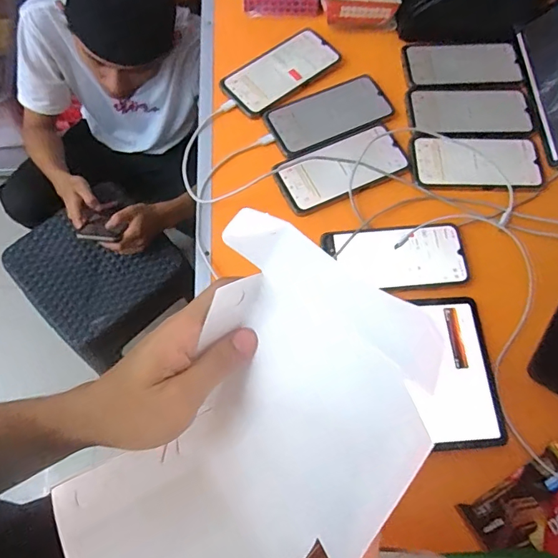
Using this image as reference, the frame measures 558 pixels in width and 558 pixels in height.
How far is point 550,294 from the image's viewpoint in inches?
20.78

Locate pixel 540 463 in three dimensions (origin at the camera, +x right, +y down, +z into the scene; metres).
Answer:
(0.262, 0.185, 0.459)

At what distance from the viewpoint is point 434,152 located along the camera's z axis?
601 mm

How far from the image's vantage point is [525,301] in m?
0.521

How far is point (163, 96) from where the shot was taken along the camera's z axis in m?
1.036

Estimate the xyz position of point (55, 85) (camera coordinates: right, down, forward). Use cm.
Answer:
(-48.4, -42.0, 99.4)

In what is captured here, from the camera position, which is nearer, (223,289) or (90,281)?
(223,289)

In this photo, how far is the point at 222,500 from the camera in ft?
0.899

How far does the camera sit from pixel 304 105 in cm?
62.7

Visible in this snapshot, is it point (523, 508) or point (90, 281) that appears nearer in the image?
point (523, 508)

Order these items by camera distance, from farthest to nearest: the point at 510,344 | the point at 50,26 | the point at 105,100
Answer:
the point at 105,100 → the point at 50,26 → the point at 510,344

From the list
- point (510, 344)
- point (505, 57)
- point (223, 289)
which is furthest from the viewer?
point (505, 57)

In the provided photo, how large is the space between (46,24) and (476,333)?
0.956m

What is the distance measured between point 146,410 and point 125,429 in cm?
1.6

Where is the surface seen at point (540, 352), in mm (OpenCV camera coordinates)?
(292, 82, 510)

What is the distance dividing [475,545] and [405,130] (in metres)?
0.480

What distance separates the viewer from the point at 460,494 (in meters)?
0.464

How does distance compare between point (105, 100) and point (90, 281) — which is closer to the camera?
point (90, 281)

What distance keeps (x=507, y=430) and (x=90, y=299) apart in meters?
0.761

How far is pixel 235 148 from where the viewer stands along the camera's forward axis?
606 mm

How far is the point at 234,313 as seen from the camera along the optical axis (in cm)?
28.1

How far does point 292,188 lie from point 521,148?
0.308 meters

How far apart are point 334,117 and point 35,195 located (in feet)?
2.407
